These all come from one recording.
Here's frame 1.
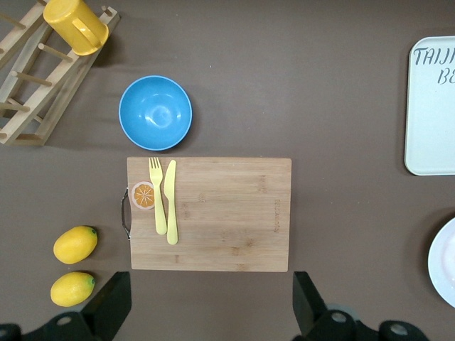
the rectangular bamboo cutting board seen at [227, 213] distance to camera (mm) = 558
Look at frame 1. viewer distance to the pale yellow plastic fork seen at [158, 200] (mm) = 552
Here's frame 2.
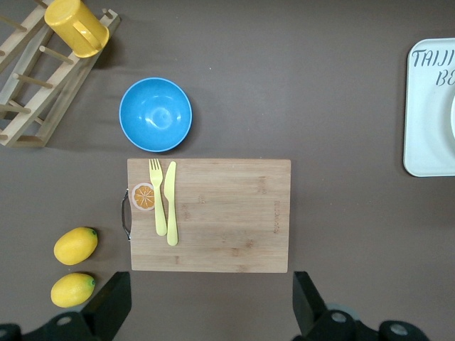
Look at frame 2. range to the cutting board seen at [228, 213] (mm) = 560
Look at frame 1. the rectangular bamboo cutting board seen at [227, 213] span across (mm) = 323
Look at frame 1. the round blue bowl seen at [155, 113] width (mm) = 136
